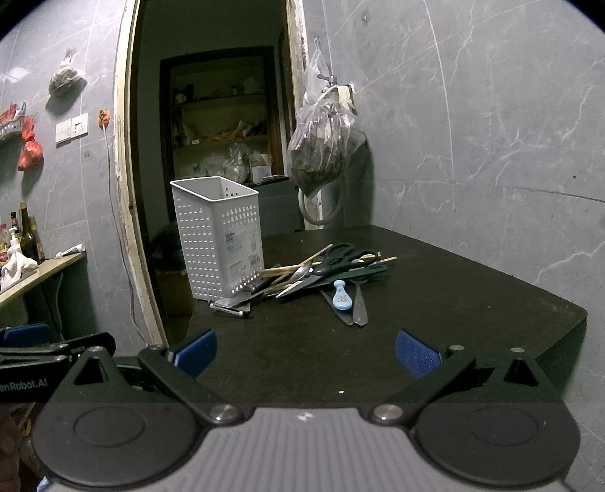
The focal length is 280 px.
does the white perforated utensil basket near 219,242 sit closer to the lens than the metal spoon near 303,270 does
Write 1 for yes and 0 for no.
1
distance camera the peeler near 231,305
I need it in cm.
35 cm
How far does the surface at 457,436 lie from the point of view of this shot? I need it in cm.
4 cm
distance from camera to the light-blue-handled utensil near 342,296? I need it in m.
0.34 m
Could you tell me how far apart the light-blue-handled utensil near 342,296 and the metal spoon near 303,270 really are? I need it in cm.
9 cm
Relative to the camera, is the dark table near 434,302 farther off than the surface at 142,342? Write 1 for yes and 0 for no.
0
